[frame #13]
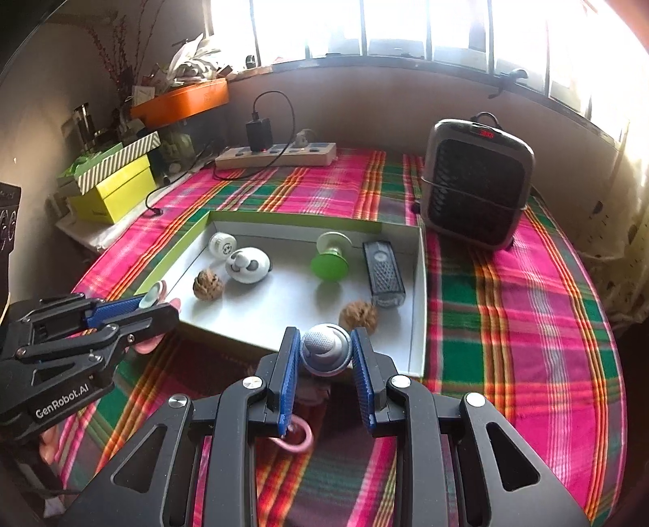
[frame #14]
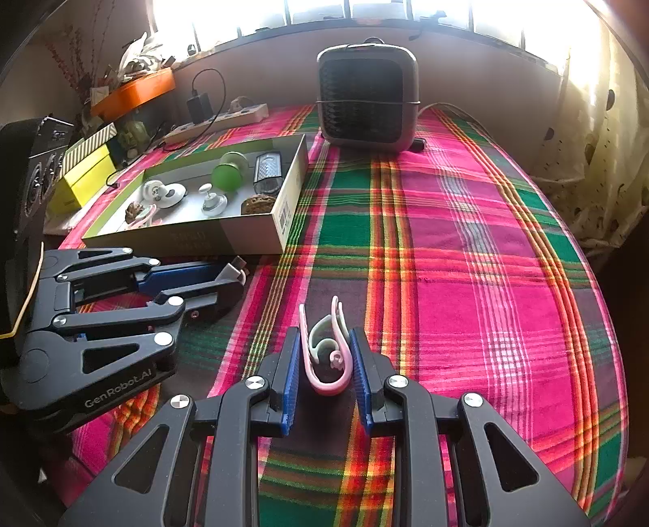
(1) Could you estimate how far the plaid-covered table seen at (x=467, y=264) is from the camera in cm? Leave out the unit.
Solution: 15.0
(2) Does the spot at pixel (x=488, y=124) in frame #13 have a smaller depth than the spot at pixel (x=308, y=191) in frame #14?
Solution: no
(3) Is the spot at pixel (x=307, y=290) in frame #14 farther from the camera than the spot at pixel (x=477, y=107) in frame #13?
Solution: no
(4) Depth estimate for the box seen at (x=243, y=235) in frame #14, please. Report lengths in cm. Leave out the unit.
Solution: 15.7
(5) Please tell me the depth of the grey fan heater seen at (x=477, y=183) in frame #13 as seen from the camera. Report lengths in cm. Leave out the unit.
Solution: 19.6
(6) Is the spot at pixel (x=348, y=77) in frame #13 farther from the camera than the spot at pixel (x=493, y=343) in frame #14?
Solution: yes
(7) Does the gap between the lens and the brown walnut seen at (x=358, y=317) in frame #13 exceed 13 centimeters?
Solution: yes
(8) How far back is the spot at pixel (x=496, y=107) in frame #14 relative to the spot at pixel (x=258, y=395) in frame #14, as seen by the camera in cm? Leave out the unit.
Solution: 30.5
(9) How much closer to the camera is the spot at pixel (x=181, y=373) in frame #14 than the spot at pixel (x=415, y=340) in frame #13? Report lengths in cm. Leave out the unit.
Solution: 4.1
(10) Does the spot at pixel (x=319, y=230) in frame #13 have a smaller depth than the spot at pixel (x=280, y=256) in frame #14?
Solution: no
